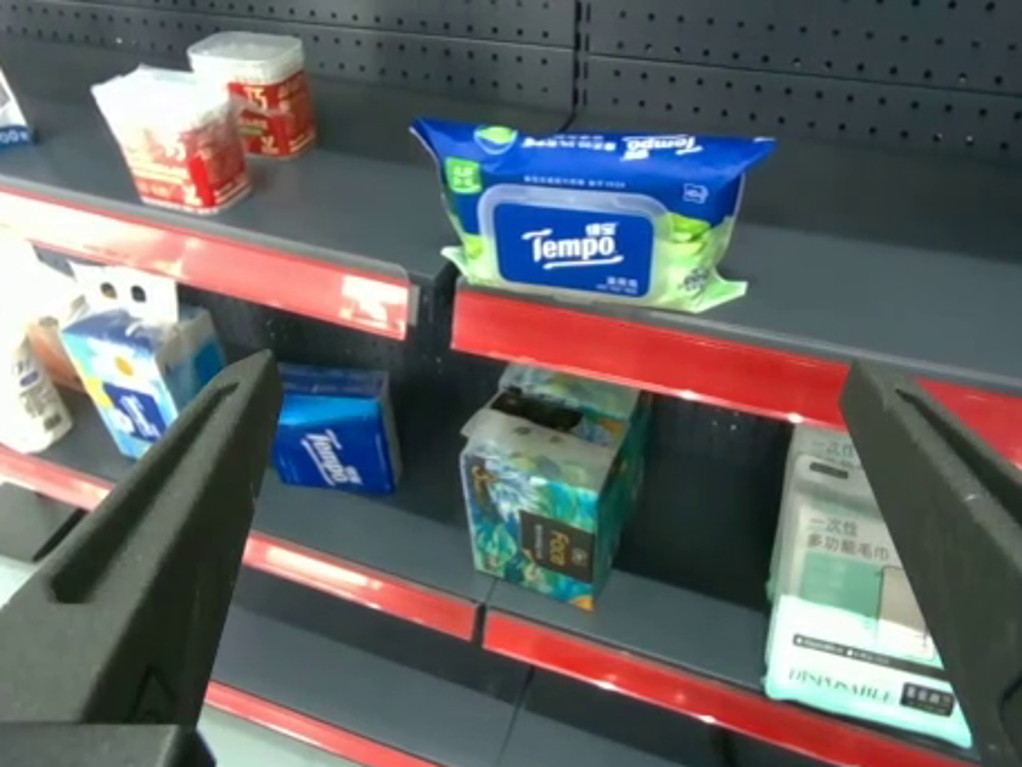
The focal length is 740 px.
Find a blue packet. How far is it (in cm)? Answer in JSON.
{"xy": [589, 211], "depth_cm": 41.7}
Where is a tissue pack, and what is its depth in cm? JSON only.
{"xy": [336, 437], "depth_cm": 77.6}
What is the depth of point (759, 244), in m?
0.515
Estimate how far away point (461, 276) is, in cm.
48.6
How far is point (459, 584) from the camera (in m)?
0.750
